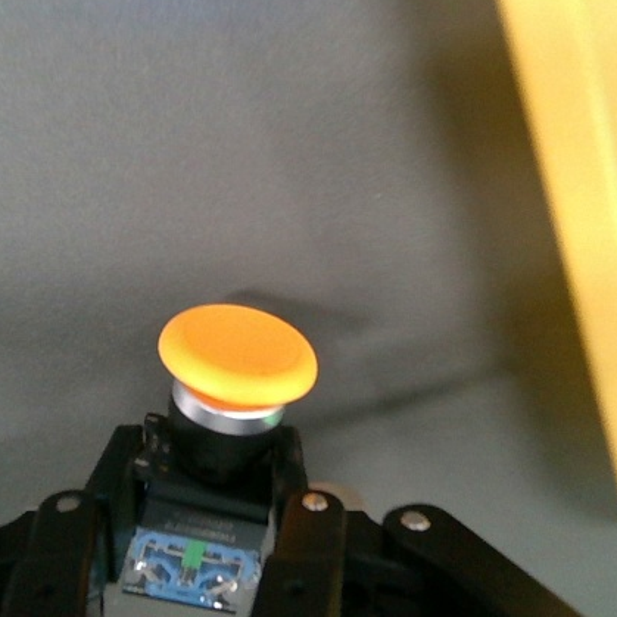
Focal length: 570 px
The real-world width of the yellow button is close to 4 centimetres.
